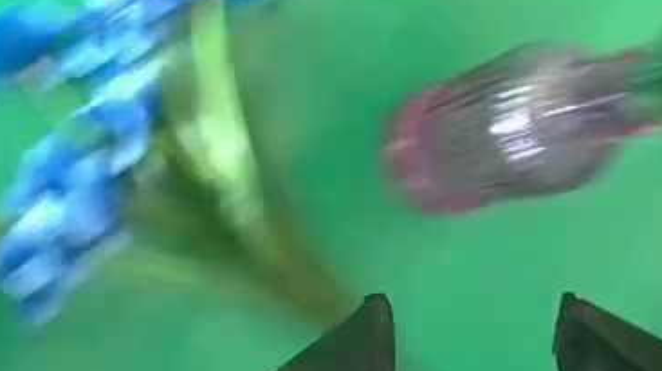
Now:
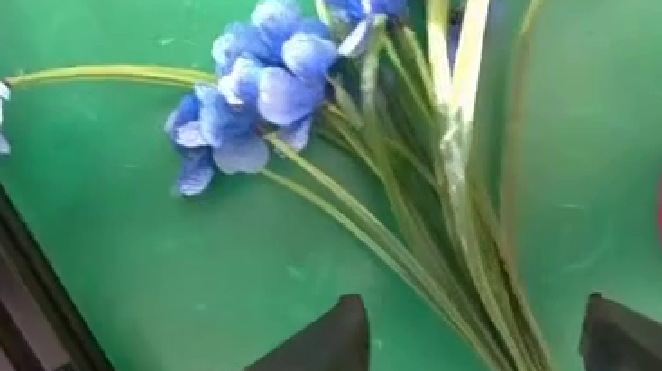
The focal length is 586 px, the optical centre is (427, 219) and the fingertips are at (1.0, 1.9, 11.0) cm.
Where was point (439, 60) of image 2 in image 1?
[210, 141]
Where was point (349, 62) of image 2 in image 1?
[132, 169]
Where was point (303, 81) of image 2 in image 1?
[100, 203]
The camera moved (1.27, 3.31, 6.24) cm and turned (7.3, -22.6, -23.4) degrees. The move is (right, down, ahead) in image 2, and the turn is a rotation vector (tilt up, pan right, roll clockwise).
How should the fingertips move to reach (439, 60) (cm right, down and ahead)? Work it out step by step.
Same point in image 1: (210, 141)
Lens distortion: small
Corrected for the turn = (210, 141) rotated by (-7.3, 22.6, 23.4) degrees = (476, 188)
Disparity in y = 188 − 60 = 128 px
Pixels from centre = 188 − 219 = -31 px
Depth = (focal length × move down − pixels from centre × move ahead) ÷ disparity = (586 × 3.31 − (-31) × 6.24) ÷ 128 = (1939.66 − (-193.44)) ÷ 128 = 2133.1 ÷ 128 = 16.7 cm
Right of the camera = (x − centre x) × depth ÷ focal length = (439 − 427) × 16.7 ÷ 586 = 0.3 cm
Down from the camera = (y − centre y) × depth ÷ focal length = (60 − 219) × 16.7 ÷ 586 = -4.5 cm
From the fingertips = (right, down, depth) − fingertips = (0.3, -4.5, 16.7) − (1.0, 1.9, 11.0) = (-0.7, -6.4, 5.7) cm
Between the fingers? no
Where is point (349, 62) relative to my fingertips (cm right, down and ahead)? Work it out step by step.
Same point in image 1: (132, 169)
Lens distortion: small
Corrected for the turn = (132, 169) rotated by (-7.3, 22.6, 23.4) degrees = (405, 187)
Disparity in y = 187 − 62 = 125 px
Pixels from centre = 187 − 219 = -32 px
Depth = (focal length × move down − pixels from centre × move ahead) ÷ disparity = (586 × 3.31 − (-32) × 6.24) ÷ 125 = (1939.66 − (-199.68)) ÷ 125 = 2139.34 ÷ 125 = 17.1 cm
Right of the camera = (x − centre x) × depth ÷ focal length = (349 − 427) × 17.1 ÷ 586 = -2.3 cm
Down from the camera = (y − centre y) × depth ÷ focal length = (62 − 219) × 17.1 ÷ 586 = -4.6 cm
From the fingertips = (right, down, depth) − fingertips = (-2.3, -4.6, 17.1) − (1.0, 1.9, 11.0) = (-3.3, -6.5, 6.1) cm
Between the fingers? no
